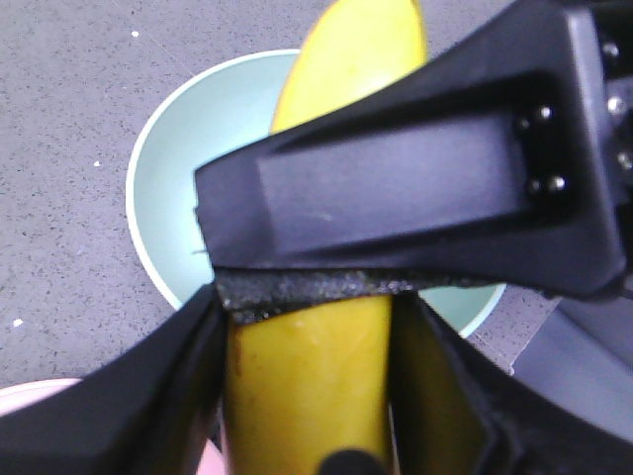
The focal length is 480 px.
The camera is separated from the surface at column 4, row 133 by 354 mm.
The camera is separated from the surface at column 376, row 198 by 89 mm.
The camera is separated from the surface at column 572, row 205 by 77 mm.
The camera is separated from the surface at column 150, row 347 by 87 mm.
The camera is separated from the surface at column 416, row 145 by 88 mm.
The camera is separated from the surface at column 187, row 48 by 429 mm.
